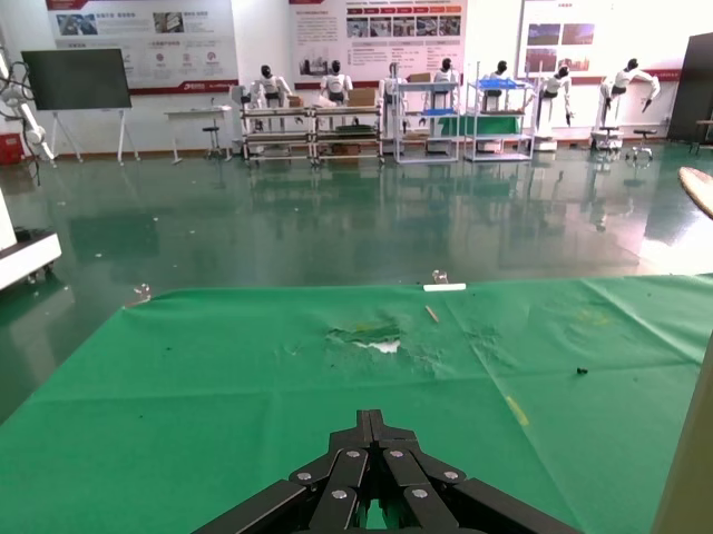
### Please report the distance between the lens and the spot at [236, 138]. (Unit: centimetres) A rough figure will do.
Somewhere near 537 cm.

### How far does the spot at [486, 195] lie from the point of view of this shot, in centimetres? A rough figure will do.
Approximately 382 cm.

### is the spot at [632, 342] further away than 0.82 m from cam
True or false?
False

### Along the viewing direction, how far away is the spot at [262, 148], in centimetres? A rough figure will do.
Maybe 517 cm.

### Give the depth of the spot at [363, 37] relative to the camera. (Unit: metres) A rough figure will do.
The spot at [363, 37] sits about 5.27 m away.

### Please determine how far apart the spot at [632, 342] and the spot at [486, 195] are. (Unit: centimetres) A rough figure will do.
341 cm or so.

